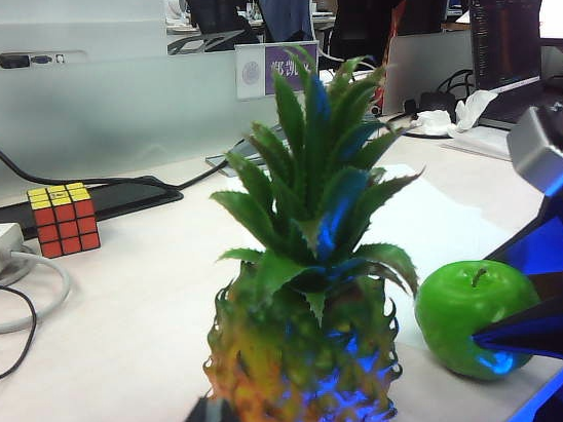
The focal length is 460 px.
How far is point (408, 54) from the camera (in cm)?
100.9
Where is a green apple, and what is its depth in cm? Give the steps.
Pixel: (465, 296)
Endpoints: (465, 375), (483, 259)
Apparent size = sqrt((483 - 465)**2 + (375 - 259)**2) = 117 px
True size ~ 8.0 cm
Depth = focal length * true size / apparent size = 460 * 8.0 / 117 = 31.5 cm
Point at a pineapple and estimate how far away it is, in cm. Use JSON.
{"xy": [303, 361], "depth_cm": 20.3}
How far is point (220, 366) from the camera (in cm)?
23.1
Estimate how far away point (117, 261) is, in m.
0.478
